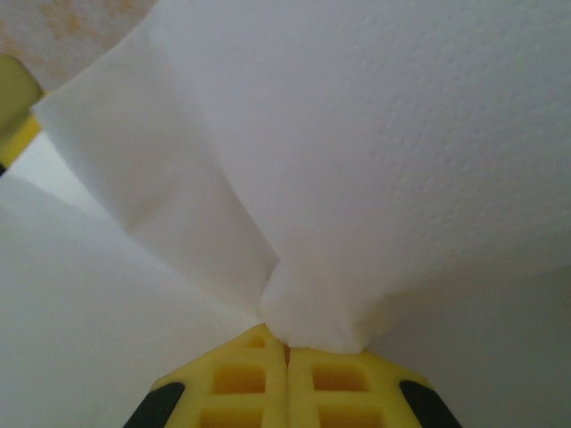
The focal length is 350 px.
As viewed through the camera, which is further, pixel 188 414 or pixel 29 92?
pixel 29 92

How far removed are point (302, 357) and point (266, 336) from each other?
1.3cm

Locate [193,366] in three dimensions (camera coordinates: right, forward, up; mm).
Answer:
(-19, 69, -31)

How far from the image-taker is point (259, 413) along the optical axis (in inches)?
2.23

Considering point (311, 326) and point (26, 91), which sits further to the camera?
point (26, 91)

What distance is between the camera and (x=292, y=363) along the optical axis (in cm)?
7.0

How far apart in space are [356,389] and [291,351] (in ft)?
0.050

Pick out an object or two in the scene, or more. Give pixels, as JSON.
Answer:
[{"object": "white napkin", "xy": [357, 134]}]

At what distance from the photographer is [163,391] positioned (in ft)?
0.197

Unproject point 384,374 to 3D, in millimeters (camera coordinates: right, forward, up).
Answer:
(18, 65, -31)

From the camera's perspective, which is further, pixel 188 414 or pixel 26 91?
pixel 26 91

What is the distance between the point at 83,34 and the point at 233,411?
63.1 cm

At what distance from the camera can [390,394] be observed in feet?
0.194

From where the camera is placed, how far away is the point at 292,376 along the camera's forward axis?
0.065m

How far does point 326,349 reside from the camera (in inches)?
2.94

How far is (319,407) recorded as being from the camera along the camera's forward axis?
0.185 feet

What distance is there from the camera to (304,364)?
0.069 m

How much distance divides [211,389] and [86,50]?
24.39 inches
